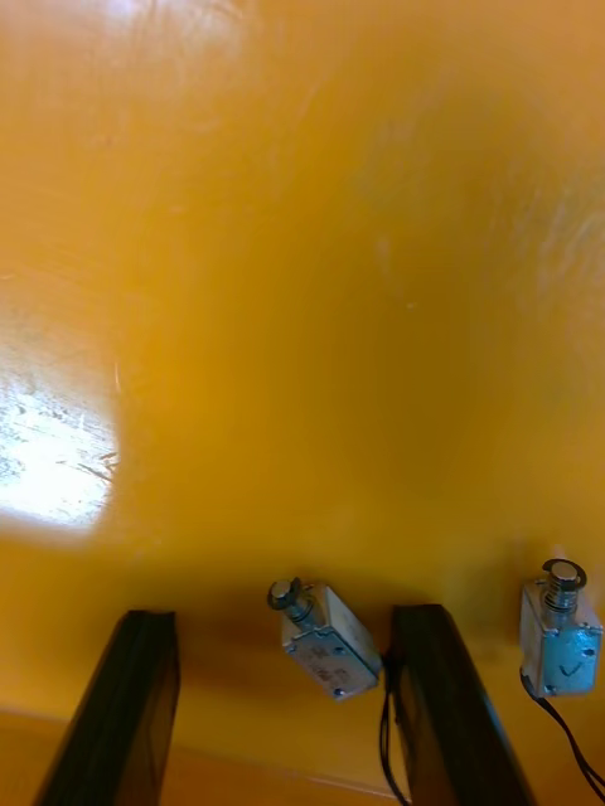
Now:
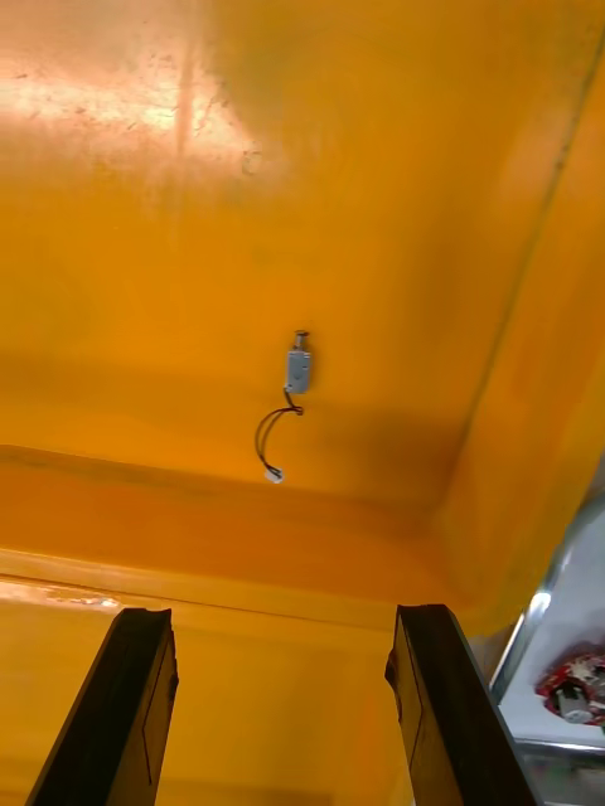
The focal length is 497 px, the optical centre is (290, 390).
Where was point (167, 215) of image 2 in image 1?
[354, 210]
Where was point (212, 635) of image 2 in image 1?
out of view
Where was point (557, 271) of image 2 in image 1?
out of view
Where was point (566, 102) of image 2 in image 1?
out of view
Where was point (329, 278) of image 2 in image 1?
out of view
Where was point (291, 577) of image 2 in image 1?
out of view
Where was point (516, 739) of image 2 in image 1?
out of view
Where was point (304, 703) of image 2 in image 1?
out of view
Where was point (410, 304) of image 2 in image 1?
out of view
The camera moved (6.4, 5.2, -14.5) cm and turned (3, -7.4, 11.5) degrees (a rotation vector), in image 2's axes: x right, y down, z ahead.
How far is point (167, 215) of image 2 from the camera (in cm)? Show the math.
Match in image 1: (354, 210)
Lens distortion: small
Without the rotation = (354, 210) rotated by (-3, 7.4, -11.5) degrees = (383, 220)
Parallax in x = 383 - 167 = 216 px
Pixels from centre = 383 - 290 = 93 px
Depth = (focal length * move right - pixels from centre * move ahead) / parallax = (497 * 6.4 - 93 * (-14.5)) / 216 = (3180.8 - (-1348.5)) / 216 = 4529.3 / 216 = 21.0 cm
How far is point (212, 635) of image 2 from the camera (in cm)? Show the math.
Match in image 1: out of view, so can't triangulate
Estimated depth: about 30.6 cm
